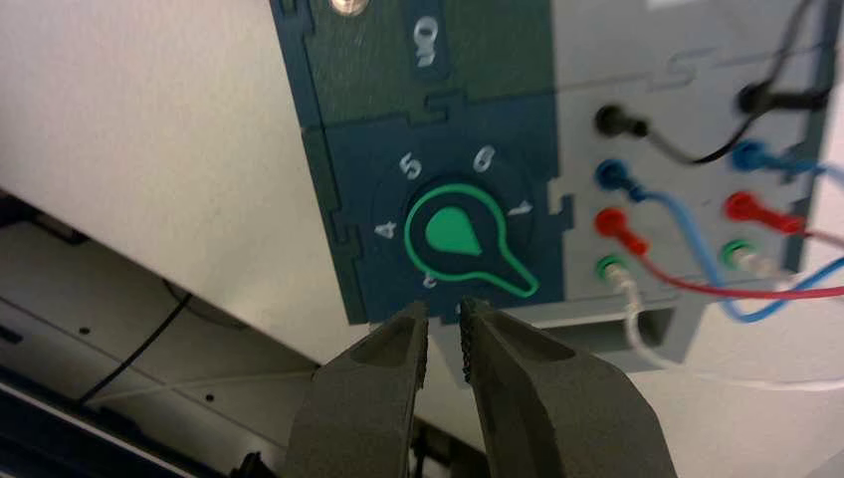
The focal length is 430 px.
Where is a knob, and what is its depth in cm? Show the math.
Position in the image: (452, 240)
Edges: (466, 280), (485, 191)
Apparent size = sqrt((485 - 466)**2 + (280 - 191)**2) = 91 px
Real size ~ 4.0 cm
Depth = focal length * real size / apparent size = 430 * 4.0 / 91 = 18.9 cm
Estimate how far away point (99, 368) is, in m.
0.434
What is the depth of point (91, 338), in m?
0.439
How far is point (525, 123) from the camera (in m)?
0.180
